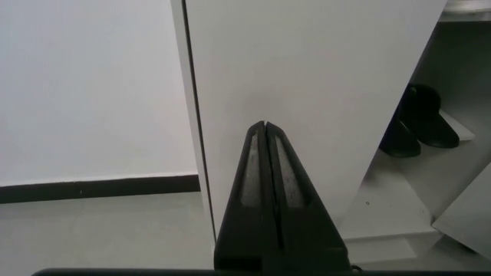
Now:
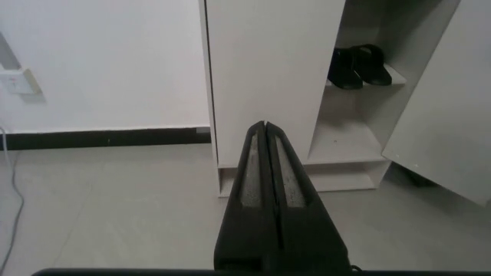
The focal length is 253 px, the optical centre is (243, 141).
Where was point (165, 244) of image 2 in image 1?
out of view
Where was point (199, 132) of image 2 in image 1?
[192, 180]
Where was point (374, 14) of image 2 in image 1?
hidden
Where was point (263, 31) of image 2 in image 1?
[284, 95]
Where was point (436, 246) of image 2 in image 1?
out of view
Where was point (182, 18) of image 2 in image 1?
[165, 48]
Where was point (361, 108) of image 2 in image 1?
hidden
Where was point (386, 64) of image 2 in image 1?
[442, 111]
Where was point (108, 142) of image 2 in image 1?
[80, 194]
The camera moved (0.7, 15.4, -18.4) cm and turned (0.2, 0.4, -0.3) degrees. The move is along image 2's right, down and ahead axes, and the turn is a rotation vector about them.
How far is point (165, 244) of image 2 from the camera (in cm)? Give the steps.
Same point in image 1: out of view, so can't triangulate
Depth ≈ 70.2 cm
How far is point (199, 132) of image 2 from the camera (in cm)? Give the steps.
Same point in image 1: (192, 180)
Lens distortion: small
With the camera's turn undone = (192, 180) rotated by (-0.2, -0.4, 0.3) degrees = (190, 181)
Disparity in y = 181 − 132 = 49 px
Pixels from centre = 181 − 141 = 40 px
Depth = (focal length × move down − pixels from centre × move ahead) ÷ disparity = (253 × 15.4 − 40 × (-18.4)) ÷ 49 = (3896.2 − (-736)) ÷ 49 = 4632.2 ÷ 49 = 94.5 cm
